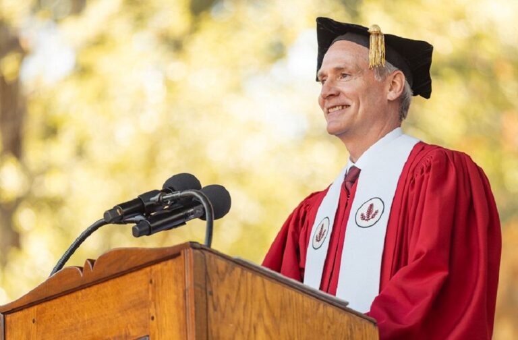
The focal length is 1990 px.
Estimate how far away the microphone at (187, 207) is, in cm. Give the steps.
Opposite edges: (132, 228), (231, 204)
True size parallel to the image plane: about 27.8 cm
Size in the image = sqrt((231 - 132)^2 + (228 - 204)^2) = 102 px
Distance from the camera = focal length * true size / size in the image = 1990 * 27.8 / 102 = 542.4 cm
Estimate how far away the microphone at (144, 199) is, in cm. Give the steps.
Opposite edges: (107, 222), (196, 177)
True size parallel to the image plane: about 27.0 cm
Size in the image = sqrt((196 - 107)^2 + (222 - 177)^2) = 100 px
Distance from the camera = focal length * true size / size in the image = 1990 * 27.0 / 100 = 537.3 cm
